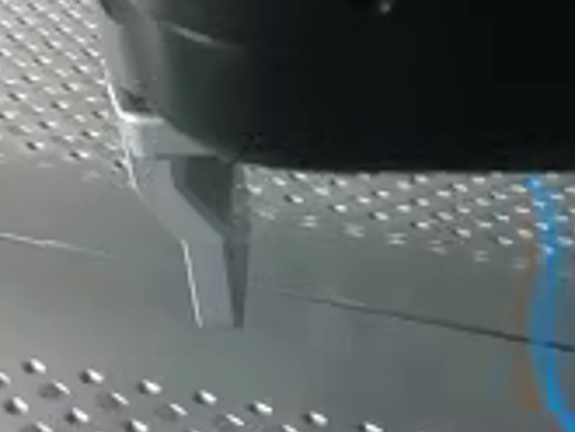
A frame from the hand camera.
### Tell me how far into the scene pixel <54, 120> sits, measured from the camera. Give it in centimeters. Answer in a sentence.
Relative to the camera, pixel <54, 120> sits at a depth of 51.4 cm.

### What is the depth value of pixel <1, 419>, in centimeters? Answer in a sentence.
The scene depth at pixel <1, 419> is 35.3 cm.

### How far is pixel <1, 419> located from pixel <54, 120>, in centimeters? Answer in a sentence.
From pixel <1, 419> to pixel <54, 120> it is 19.7 cm.

### Given 80 cm, is pixel <95, 367> nearer the camera than that? (yes/no)
yes

### Pixel <332, 200> vs pixel <162, 423>: is the first one nearer the camera? (yes/no)
no

